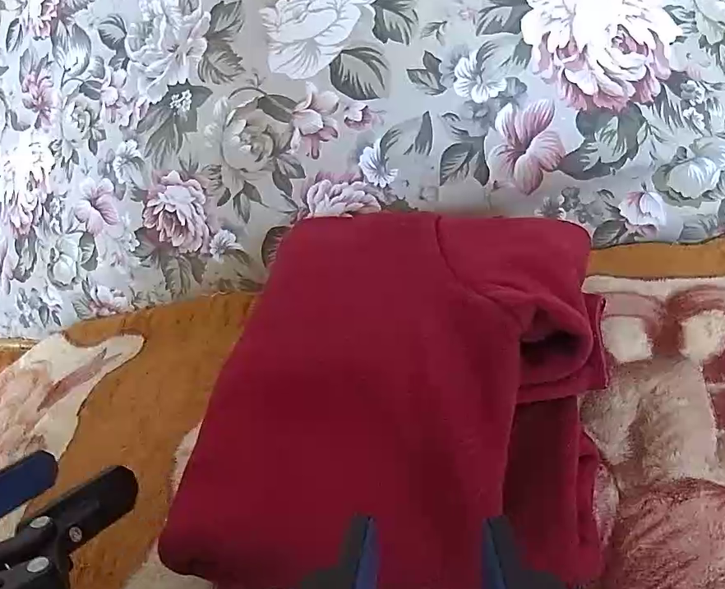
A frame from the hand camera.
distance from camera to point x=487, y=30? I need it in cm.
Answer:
34.4 cm.
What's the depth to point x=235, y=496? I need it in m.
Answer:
0.193 m.
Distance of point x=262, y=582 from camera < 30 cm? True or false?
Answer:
True.
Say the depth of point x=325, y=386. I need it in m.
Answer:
0.212 m.
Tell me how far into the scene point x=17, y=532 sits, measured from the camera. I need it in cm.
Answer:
11.7 cm.
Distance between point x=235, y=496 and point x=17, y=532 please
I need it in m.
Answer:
0.095 m.
